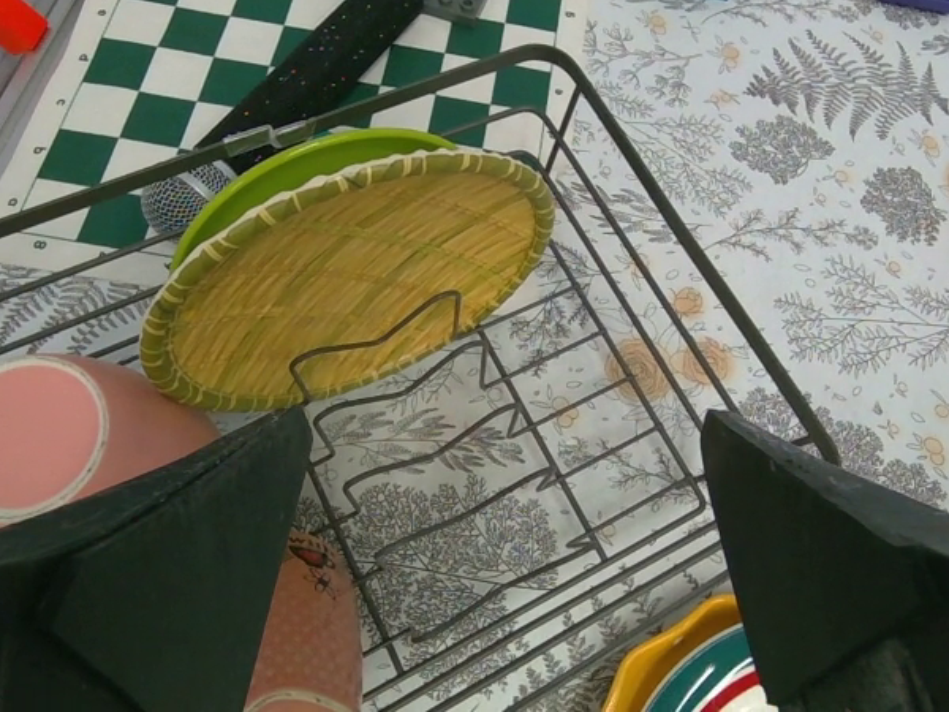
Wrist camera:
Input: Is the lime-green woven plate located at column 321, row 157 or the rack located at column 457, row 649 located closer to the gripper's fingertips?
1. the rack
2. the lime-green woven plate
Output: 2
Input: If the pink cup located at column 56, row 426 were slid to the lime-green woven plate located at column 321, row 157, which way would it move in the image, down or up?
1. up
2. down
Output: 1
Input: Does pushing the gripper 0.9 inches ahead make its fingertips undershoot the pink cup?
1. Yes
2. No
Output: 1
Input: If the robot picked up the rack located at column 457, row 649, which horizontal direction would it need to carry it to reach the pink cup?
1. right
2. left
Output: 2
